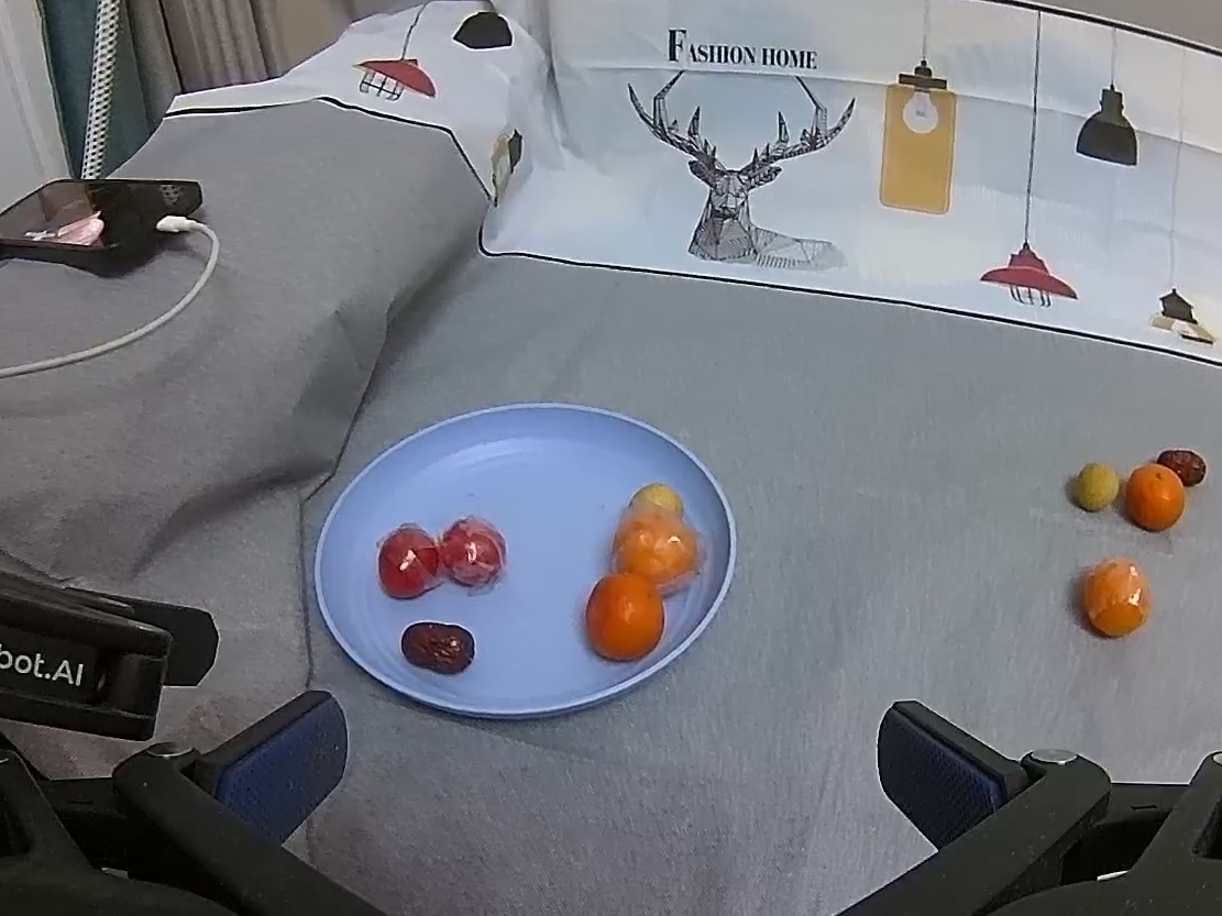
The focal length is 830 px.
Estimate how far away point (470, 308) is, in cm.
58.7
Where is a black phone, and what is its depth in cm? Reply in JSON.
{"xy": [90, 212], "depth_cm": 37.1}
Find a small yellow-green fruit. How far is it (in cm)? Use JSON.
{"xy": [656, 498], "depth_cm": 40.3}
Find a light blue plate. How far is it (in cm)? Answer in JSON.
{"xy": [509, 477], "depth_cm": 44.2}
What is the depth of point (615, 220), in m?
0.67
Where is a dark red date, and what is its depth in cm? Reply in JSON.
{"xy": [436, 647], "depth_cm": 34.9}
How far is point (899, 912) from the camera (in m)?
0.06
